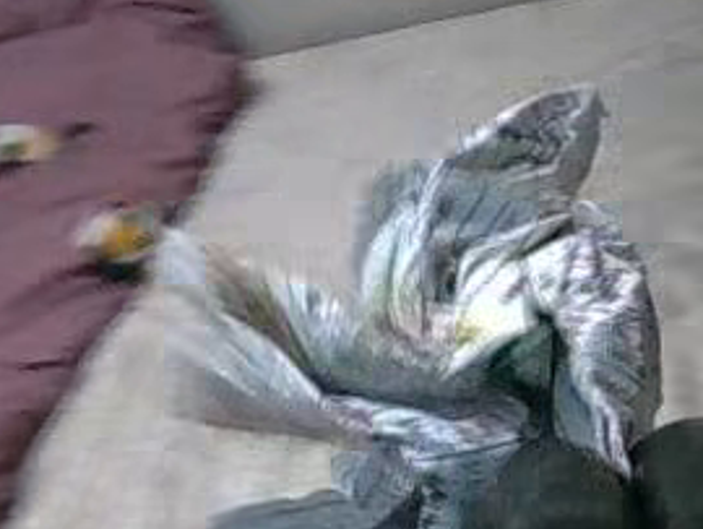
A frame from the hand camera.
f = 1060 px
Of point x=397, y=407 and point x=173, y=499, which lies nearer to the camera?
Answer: Point x=397, y=407 is closest.
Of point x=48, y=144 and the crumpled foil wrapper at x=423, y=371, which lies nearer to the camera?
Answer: The crumpled foil wrapper at x=423, y=371 is closest.
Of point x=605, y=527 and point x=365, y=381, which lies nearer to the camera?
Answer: Point x=605, y=527 is closest.
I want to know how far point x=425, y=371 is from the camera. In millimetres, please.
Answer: I'd estimate 123 millimetres.
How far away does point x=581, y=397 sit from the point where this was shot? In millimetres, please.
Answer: About 110 millimetres from the camera.
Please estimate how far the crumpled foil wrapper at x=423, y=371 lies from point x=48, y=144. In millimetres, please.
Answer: It comes to 1184 millimetres.
